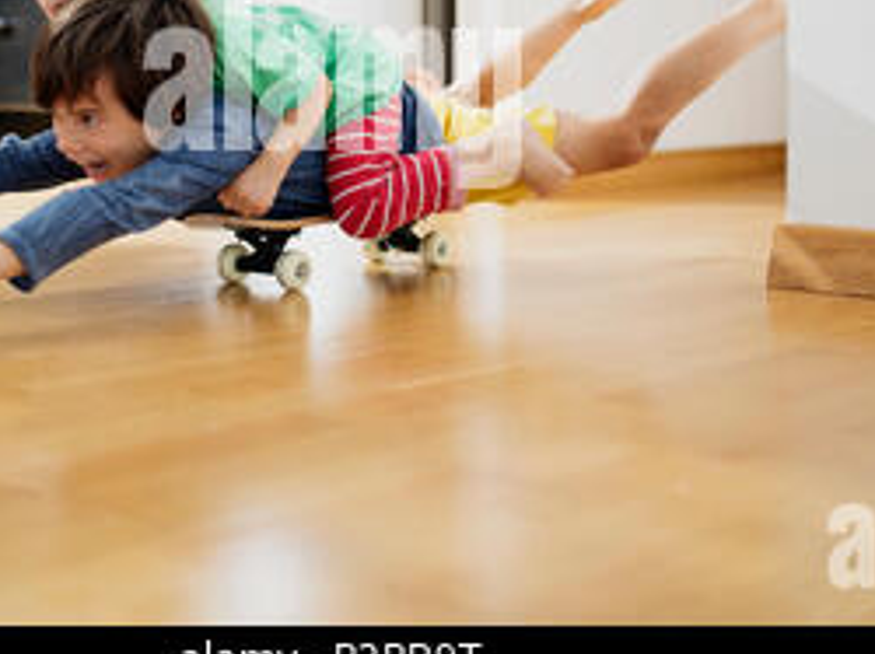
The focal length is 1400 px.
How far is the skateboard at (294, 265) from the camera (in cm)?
165.4
